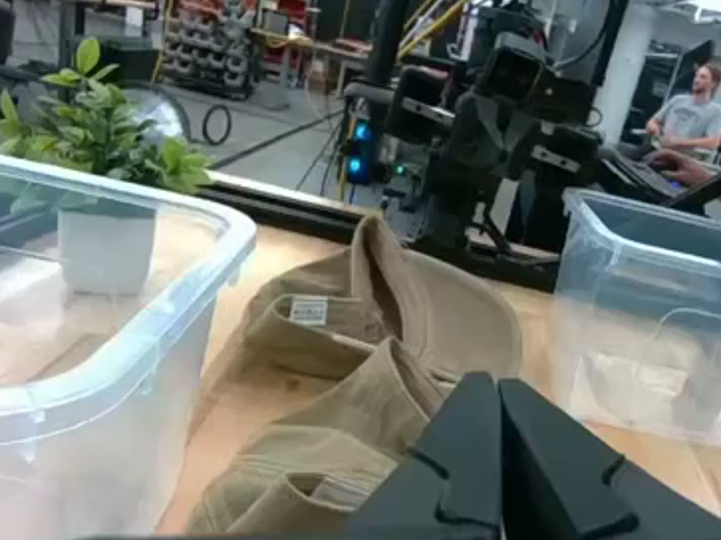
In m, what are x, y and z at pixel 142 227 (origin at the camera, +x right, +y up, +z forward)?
(-0.097, 0.019, 0.306)

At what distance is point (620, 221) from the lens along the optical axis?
1.708ft

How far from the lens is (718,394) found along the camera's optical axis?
394 mm

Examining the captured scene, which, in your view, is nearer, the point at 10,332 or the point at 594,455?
the point at 594,455

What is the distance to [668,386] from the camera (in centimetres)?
39.9

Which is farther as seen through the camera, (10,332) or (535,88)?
(535,88)

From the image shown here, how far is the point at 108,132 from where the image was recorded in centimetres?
49.2

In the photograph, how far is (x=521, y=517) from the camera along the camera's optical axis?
0.267 ft

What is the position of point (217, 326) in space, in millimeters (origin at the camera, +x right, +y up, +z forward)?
(-89, -36, 422)

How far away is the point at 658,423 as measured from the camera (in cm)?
40.5

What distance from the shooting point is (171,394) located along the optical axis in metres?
0.270

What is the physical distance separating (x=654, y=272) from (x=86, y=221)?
308mm

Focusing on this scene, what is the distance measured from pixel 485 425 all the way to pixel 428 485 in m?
0.018

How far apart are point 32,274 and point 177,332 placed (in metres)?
0.149

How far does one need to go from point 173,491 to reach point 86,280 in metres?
0.108

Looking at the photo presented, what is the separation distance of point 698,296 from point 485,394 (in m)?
0.334

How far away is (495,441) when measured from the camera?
78 mm

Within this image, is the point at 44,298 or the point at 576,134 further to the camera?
the point at 576,134

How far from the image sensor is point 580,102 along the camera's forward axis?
1.835 feet

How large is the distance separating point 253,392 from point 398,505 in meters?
0.309

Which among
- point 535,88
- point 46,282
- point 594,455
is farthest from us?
point 535,88

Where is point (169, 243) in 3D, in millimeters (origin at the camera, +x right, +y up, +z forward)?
(-86, 12, 308)

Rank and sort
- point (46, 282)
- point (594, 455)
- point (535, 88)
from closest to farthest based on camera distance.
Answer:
point (594, 455) → point (46, 282) → point (535, 88)
